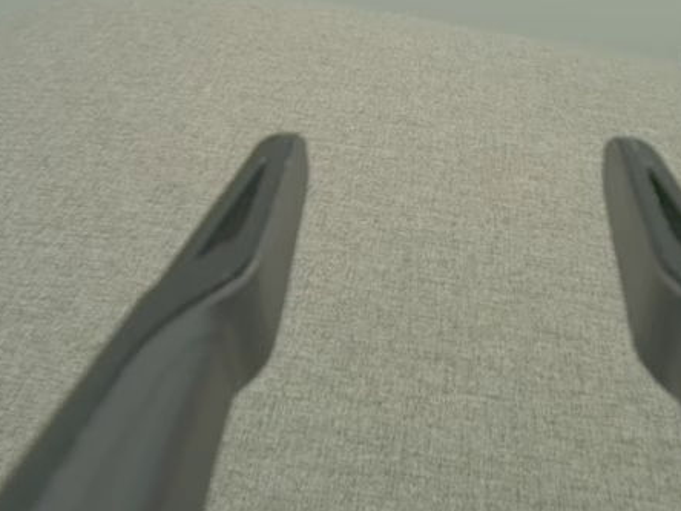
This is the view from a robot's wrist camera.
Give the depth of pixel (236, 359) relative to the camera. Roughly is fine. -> 3 in
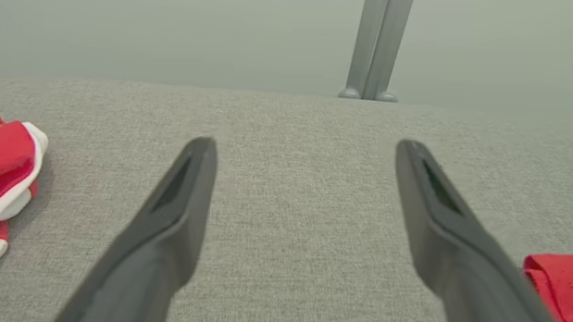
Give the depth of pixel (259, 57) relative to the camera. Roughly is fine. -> 29 in
